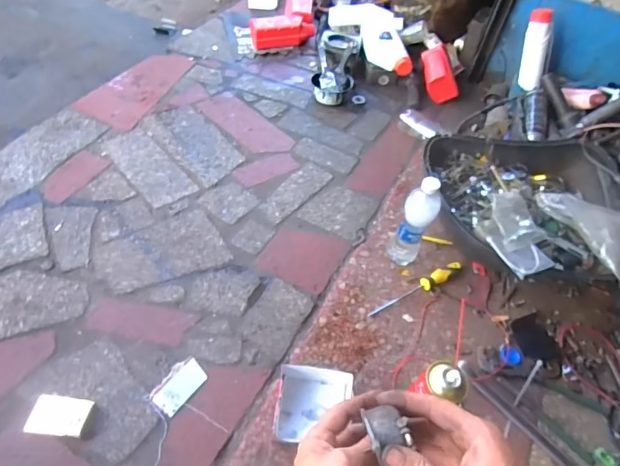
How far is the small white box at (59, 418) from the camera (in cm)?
71.4
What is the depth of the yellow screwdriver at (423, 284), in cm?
89.7
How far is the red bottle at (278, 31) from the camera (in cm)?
152.0
